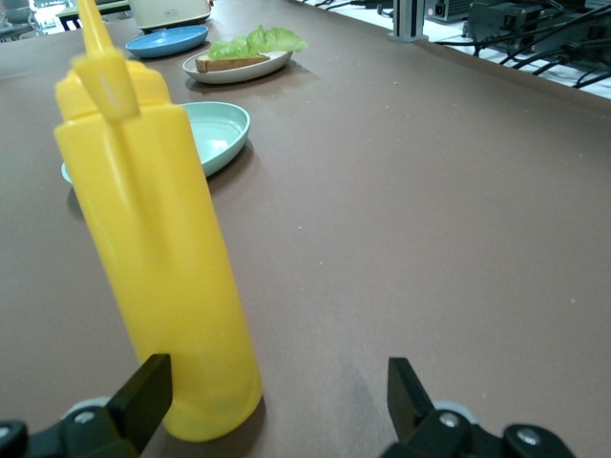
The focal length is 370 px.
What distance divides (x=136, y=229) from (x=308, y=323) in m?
0.122

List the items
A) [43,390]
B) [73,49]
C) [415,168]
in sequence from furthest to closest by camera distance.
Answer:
1. [73,49]
2. [415,168]
3. [43,390]

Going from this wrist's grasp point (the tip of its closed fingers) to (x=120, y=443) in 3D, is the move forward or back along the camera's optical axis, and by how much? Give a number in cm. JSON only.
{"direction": "back", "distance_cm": 7.4}

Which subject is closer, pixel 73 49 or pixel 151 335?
pixel 151 335

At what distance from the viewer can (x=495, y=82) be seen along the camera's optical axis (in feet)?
1.527

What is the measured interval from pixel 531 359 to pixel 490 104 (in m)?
0.328

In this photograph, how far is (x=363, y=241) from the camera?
0.264 meters

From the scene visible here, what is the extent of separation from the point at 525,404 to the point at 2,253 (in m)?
0.394

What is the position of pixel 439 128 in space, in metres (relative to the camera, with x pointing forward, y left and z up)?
(0.386, -0.138, 0.107)

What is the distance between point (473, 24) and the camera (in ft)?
2.021

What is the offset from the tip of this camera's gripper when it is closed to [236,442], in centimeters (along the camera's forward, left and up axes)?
(0.5, 2.2, -3.8)

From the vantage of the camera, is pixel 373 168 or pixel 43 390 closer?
pixel 43 390

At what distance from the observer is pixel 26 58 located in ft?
3.501

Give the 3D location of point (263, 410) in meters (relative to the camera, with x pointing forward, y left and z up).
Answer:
(0.179, 0.021, -0.088)

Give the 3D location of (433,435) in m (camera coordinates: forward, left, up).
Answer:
(0.098, -0.034, -0.055)

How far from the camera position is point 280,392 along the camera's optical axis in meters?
0.185

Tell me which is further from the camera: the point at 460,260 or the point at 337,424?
the point at 460,260

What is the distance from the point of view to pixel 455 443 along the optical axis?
0.095 m

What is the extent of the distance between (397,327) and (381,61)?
51.4 centimetres

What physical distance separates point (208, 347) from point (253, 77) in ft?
1.778

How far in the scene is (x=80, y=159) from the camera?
0.115 metres

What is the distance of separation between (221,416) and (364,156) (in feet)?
0.892

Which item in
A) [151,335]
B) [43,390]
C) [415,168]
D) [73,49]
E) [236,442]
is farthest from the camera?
[73,49]

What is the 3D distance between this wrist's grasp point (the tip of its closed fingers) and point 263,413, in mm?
34

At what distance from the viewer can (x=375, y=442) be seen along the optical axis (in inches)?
6.35

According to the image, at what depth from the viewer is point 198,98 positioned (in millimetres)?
568

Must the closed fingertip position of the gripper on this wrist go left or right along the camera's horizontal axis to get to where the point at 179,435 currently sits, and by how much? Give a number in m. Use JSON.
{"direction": "left", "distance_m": 0.045}
